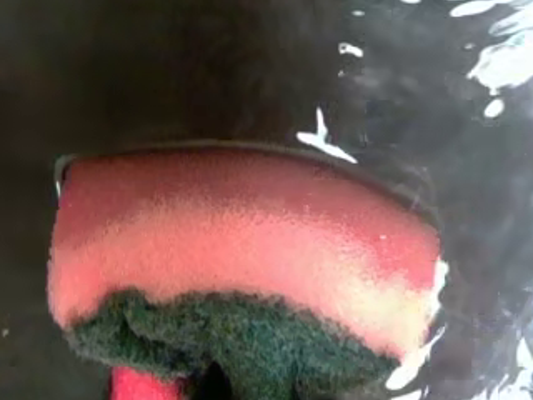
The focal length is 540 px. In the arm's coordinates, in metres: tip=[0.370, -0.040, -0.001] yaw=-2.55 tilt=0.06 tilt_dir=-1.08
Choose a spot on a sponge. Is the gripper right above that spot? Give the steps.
Sponge: pixel (242, 262)
Spot straight below the gripper: (255, 362)
Error right in the image: about -0.002 m
Error up in the image: about 0.029 m
Image right, in the arm's axes = (cos(yaw), sin(yaw)) = (cos(-2.55), sin(-2.55)) = (-0.830, -0.558)
Image up, in the arm's axes = (-sin(yaw), cos(yaw)) = (0.558, -0.830)
Move = error right * image right + error up * image up = -0.002 * (-0.830, -0.558) + 0.029 * (0.558, -0.830) = (0.018, -0.023) m
Goal = tip + move = (0.370, -0.040) + (0.018, -0.023) = (0.388, -0.063) m
Distance to move = sqrt(0.018^2 + (-0.023)^2) = 0.029 m
Lined up (within 0.02 m)? 0.029 >= 0.02, so no
